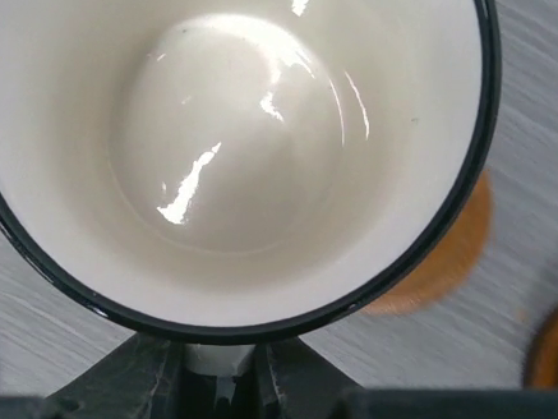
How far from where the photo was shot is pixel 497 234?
298mm

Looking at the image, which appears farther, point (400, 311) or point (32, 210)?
point (400, 311)

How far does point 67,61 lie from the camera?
9.8 centimetres

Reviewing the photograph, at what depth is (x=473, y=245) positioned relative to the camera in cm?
28.8

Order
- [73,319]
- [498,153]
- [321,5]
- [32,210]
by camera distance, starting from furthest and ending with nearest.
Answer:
[498,153] > [73,319] > [321,5] > [32,210]

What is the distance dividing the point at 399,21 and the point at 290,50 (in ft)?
0.076

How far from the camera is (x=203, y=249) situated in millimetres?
111

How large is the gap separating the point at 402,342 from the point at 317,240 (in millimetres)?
206

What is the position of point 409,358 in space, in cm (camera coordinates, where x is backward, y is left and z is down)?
(-29.0, -6.7, 7.8)

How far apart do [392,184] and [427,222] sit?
0.013m

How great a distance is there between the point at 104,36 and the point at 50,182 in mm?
31

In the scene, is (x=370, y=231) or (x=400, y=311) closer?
(x=370, y=231)

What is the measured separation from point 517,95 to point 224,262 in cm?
24.6

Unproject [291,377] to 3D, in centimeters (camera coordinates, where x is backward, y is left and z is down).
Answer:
(-8.7, -0.2, 2.7)

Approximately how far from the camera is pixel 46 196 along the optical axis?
90mm

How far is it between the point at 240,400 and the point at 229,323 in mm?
21

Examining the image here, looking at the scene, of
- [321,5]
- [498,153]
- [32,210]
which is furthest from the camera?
[498,153]

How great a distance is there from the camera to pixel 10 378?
27.2cm

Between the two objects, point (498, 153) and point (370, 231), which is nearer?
point (370, 231)

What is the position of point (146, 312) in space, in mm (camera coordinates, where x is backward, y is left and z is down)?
(-85, 21, 16)

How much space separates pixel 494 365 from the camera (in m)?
0.294

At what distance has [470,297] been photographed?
11.61 inches

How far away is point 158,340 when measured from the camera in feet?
0.335
